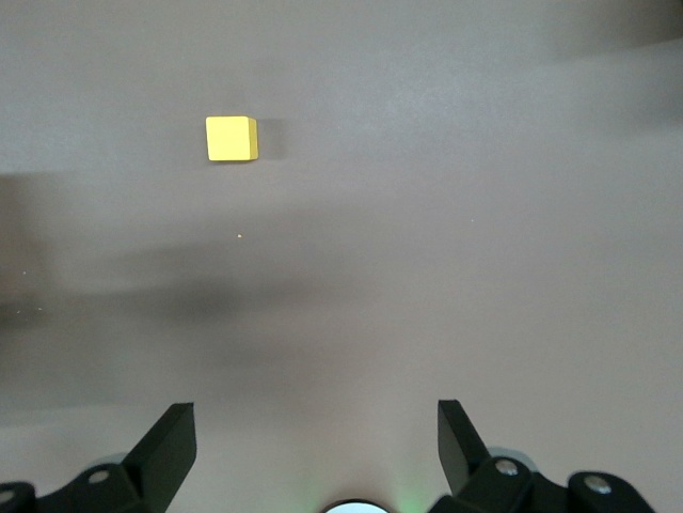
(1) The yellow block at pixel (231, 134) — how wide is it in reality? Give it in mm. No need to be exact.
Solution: 56mm
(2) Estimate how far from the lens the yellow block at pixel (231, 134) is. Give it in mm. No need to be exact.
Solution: 476mm
